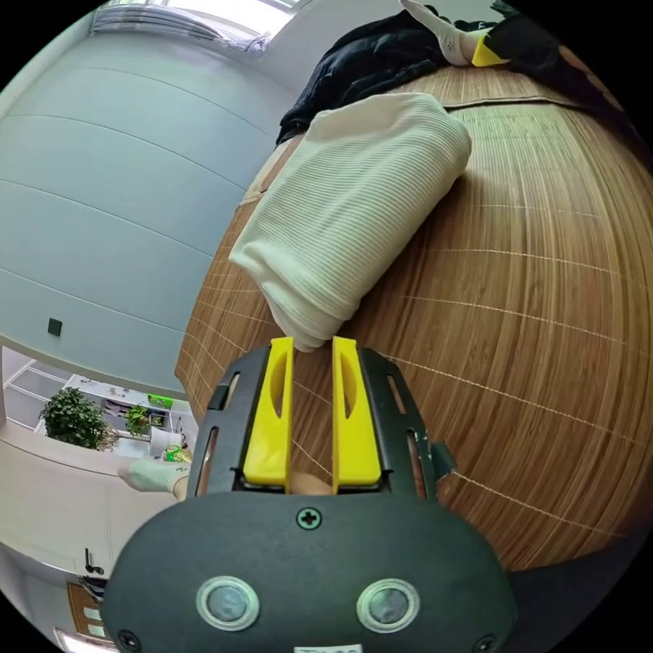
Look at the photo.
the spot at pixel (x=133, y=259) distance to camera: 1.585 m
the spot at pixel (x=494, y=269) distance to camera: 0.268 m
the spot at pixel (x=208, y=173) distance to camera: 1.816 m
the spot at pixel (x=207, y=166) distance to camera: 1.784 m
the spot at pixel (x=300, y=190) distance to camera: 0.393 m
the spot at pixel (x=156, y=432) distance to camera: 2.799 m
